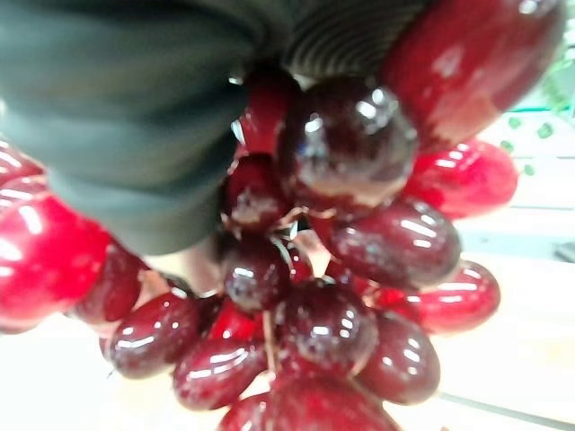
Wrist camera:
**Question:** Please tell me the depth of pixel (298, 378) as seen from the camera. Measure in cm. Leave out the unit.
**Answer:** 7.4

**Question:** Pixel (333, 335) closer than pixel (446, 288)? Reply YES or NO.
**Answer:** YES.

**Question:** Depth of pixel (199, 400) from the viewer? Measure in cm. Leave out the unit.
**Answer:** 8.5

